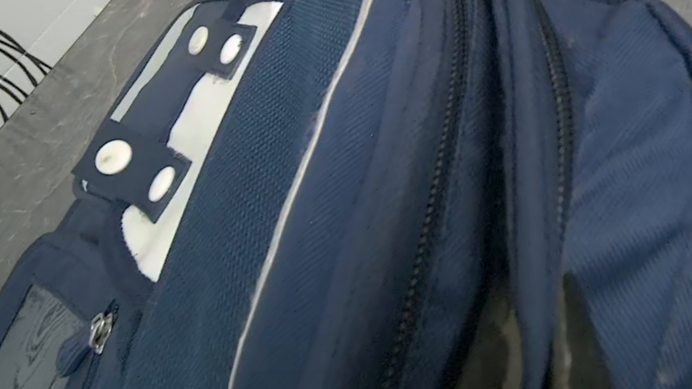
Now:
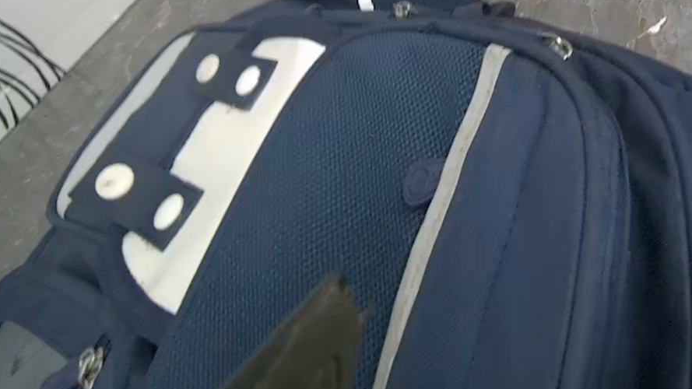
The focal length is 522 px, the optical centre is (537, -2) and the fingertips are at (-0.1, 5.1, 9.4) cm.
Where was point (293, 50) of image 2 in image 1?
[267, 13]
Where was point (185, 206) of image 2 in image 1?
[175, 178]
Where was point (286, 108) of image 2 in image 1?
[247, 69]
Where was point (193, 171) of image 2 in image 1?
[184, 143]
